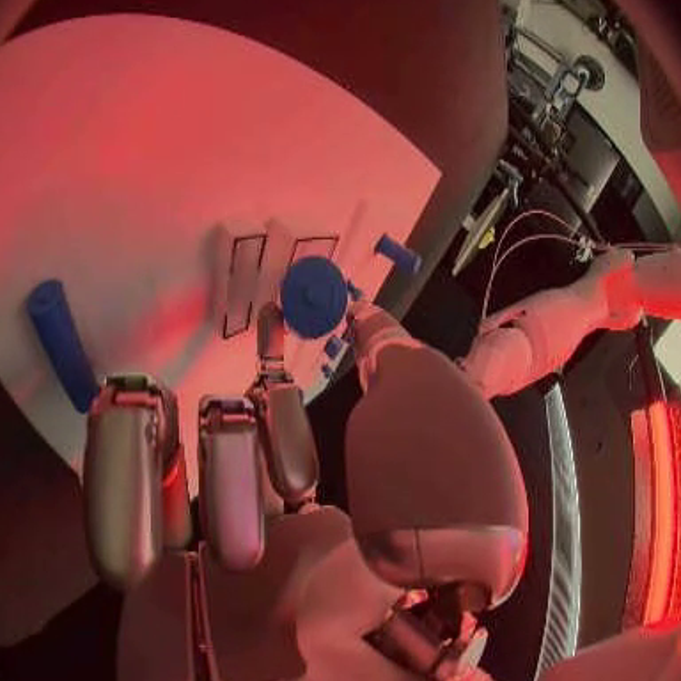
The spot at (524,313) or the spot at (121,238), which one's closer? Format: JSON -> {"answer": "spot at (121,238)"}
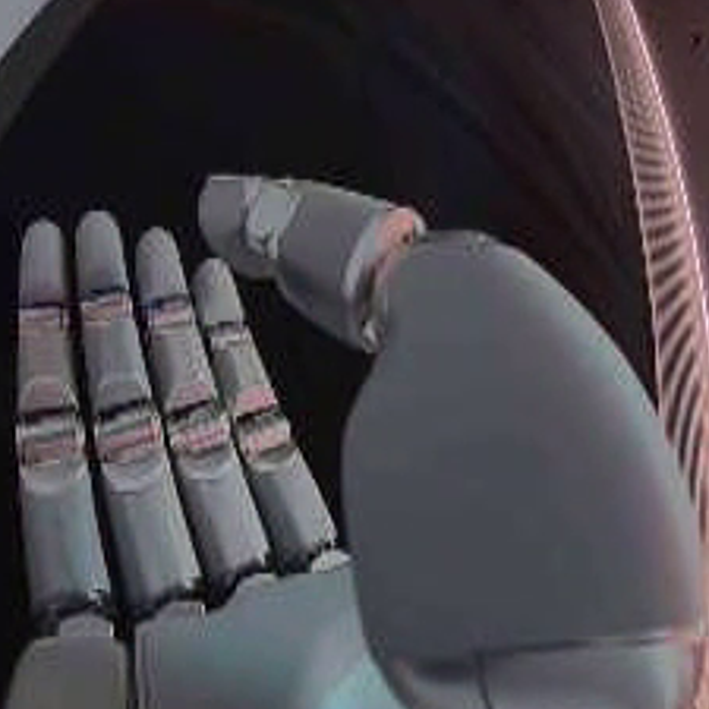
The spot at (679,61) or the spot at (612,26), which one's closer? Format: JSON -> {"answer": "spot at (679,61)"}
